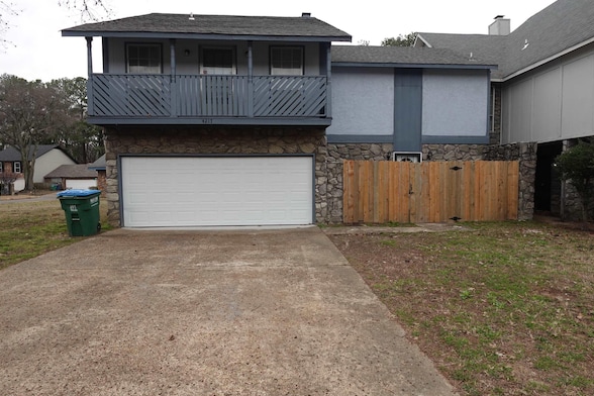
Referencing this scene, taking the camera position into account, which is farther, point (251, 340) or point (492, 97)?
point (492, 97)

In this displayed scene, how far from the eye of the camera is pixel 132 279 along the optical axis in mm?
5649

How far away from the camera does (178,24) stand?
10.4m

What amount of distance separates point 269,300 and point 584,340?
3.16 metres

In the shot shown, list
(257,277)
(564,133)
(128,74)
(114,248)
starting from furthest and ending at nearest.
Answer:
(564,133), (128,74), (114,248), (257,277)

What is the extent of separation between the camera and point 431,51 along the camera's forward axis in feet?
44.4

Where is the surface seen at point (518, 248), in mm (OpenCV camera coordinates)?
(4330, 976, 7555)

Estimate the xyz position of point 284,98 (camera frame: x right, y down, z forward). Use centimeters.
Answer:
(-33, -258, 1007)

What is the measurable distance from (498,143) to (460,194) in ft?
15.5

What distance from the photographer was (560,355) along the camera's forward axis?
10.6 ft

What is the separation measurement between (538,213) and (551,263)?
8.48 meters

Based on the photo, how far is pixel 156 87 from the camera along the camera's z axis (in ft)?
32.3

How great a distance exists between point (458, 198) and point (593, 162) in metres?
3.18

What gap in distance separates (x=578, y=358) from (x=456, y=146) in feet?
33.7

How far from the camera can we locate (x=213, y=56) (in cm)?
1089

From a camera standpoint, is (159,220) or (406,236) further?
(159,220)

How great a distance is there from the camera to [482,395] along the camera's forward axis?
2672 mm

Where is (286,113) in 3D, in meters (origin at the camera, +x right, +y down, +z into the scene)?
(-0.27, -2.18, 10.06)

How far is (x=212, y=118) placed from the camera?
9.83m

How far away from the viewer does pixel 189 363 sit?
3144 millimetres

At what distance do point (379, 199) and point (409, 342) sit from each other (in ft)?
24.6

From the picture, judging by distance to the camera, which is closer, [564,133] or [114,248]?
[114,248]

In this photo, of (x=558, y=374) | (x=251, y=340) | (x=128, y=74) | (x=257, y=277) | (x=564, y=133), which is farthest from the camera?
(x=564, y=133)
